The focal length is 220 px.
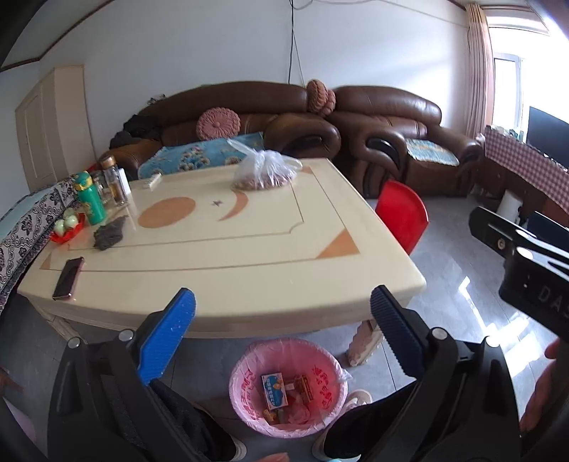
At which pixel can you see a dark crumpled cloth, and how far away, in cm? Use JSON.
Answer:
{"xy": [108, 233], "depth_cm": 50.1}

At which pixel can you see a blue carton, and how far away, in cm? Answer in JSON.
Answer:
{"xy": [275, 391], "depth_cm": 49.5}

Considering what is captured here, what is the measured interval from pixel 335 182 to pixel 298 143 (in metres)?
0.663

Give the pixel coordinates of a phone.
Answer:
[68, 278]

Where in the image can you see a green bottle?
[89,197]

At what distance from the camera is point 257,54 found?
5.230 feet

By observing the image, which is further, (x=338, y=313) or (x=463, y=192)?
(x=463, y=192)

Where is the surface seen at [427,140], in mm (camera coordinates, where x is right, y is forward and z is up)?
(1482, 1787, 917)

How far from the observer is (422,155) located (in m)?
1.375

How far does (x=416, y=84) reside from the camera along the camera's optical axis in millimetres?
1765

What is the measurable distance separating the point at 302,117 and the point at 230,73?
95.7 cm

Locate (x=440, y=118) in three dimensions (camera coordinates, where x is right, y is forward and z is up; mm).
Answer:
(1764, 1779, 1256)

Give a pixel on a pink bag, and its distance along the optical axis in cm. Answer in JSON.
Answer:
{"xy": [249, 402], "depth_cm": 42.3}

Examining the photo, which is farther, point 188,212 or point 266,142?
point 266,142

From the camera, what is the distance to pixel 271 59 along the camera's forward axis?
163.5 cm

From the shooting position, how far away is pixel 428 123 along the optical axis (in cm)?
180.1

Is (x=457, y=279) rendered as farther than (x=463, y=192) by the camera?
No

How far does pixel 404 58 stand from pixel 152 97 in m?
2.771

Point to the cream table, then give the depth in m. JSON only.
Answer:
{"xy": [249, 277], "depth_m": 0.413}

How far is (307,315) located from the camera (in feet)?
1.172

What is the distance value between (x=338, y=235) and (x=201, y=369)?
67.5 cm

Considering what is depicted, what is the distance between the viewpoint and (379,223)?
546 millimetres

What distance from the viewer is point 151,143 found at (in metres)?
1.506
